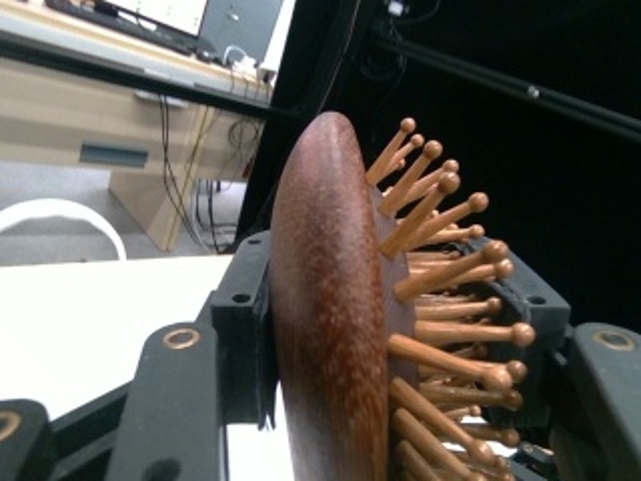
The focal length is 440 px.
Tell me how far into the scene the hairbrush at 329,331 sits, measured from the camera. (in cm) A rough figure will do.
7 centimeters.
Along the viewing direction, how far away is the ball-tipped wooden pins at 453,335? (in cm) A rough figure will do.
9 centimeters.
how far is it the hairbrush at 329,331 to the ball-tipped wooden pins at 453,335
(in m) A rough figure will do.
0.03 meters.
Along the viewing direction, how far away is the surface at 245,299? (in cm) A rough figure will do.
9 centimeters.
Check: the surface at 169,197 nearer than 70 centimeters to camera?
No.
